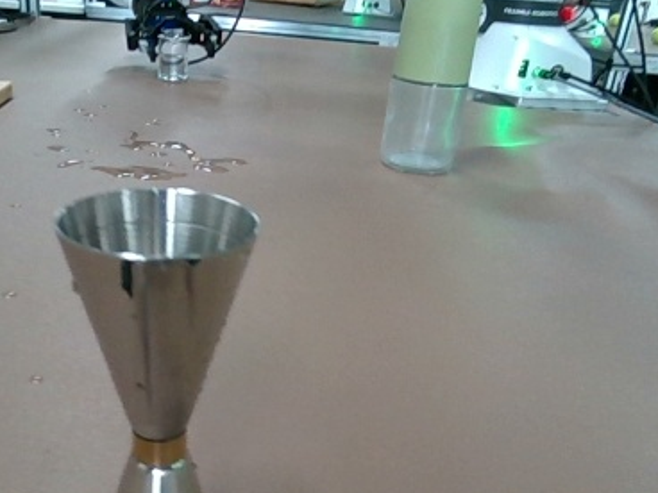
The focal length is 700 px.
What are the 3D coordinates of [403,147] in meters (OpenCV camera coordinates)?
(0.069, -0.094, 0.688)

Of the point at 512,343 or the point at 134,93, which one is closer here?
the point at 512,343

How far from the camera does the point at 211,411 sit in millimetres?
283

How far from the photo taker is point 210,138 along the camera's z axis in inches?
28.77

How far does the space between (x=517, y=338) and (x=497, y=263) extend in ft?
0.359

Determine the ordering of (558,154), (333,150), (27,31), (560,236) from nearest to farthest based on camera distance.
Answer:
(560,236) → (333,150) → (558,154) → (27,31)

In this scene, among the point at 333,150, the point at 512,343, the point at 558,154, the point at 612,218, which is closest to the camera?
the point at 512,343

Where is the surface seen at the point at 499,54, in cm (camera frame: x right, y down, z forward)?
(26.2, -29.8, 113.8)

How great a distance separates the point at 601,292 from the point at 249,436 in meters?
0.281

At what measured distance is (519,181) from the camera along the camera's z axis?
2.307 ft

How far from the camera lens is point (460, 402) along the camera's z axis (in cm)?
31.7

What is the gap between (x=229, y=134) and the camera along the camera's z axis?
75.7 centimetres

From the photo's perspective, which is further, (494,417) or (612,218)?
(612,218)

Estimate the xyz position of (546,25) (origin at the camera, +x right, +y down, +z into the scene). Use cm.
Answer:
(33.1, -33.9, 113.6)

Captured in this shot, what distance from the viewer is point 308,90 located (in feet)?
3.542

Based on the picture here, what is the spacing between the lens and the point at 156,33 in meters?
1.031

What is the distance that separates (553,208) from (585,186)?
9.9 centimetres

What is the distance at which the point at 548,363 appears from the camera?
361 millimetres

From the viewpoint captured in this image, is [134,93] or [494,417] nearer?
[494,417]

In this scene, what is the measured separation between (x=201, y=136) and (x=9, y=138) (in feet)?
0.634

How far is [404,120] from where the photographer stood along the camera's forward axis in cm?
68.1

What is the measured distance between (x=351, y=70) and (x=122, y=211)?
1230 millimetres

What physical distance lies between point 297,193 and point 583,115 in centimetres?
69.9
